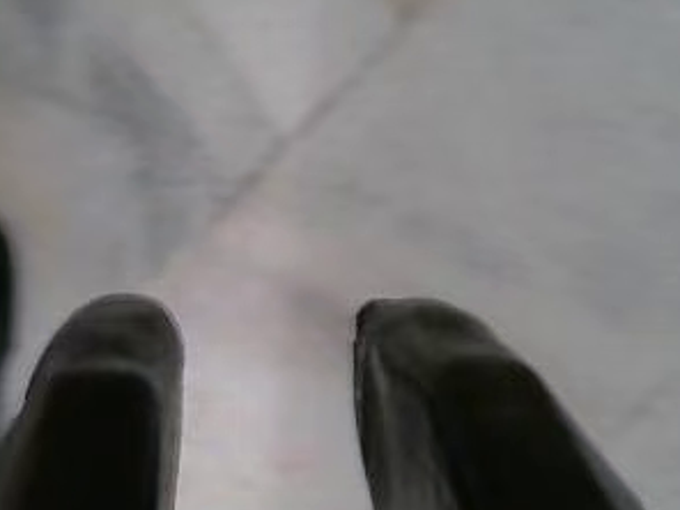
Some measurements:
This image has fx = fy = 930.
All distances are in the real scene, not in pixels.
The distance separating the point at (630, 387) and the point at (155, 168) is roughly 14.7 inches.
The estimated depth of the point at (251, 348) from the camera is 25.0 inches.
The camera is separated from the point at (327, 120) by 24.5 inches.
The photo places the point at (511, 95) at a depth of 25.3 inches.
The point at (630, 387) is at a depth of 27.3 inches.
